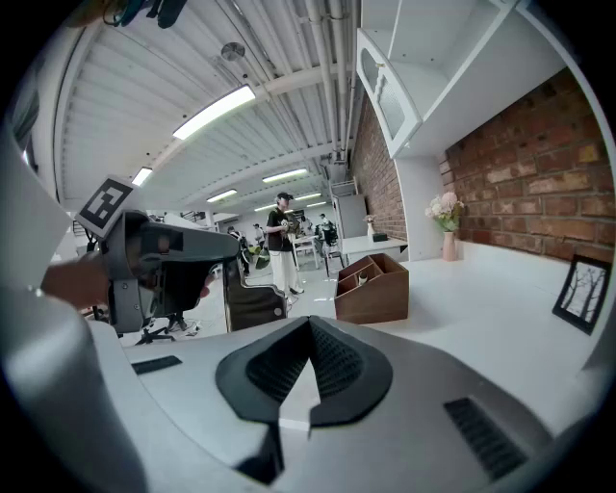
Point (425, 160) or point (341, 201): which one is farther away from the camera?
Point (341, 201) is more distant.
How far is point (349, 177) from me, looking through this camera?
The camera is 13.7 feet from point (349, 177).
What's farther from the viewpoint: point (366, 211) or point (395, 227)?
Point (366, 211) is the farther one.
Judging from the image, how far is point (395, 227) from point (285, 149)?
The distance is about 10.0 feet.
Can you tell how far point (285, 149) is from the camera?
Roughly 10.2 feet.
